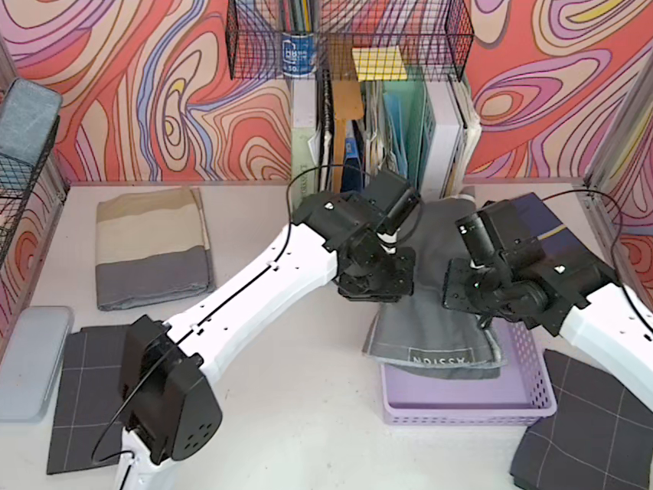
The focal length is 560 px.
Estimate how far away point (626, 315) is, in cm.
50.5
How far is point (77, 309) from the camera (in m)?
1.023
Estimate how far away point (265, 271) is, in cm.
54.8
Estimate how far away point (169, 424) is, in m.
0.504
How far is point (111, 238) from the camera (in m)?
1.119
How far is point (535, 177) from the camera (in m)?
1.266
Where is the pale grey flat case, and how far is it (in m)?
(37, 342), 0.957 m
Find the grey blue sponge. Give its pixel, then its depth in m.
(30, 112), 0.825 m
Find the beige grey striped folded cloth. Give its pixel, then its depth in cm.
(152, 248), 110.9 cm
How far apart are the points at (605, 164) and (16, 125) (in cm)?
114.7
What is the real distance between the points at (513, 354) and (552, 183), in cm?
48.0
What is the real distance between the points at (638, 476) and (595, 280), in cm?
47.1
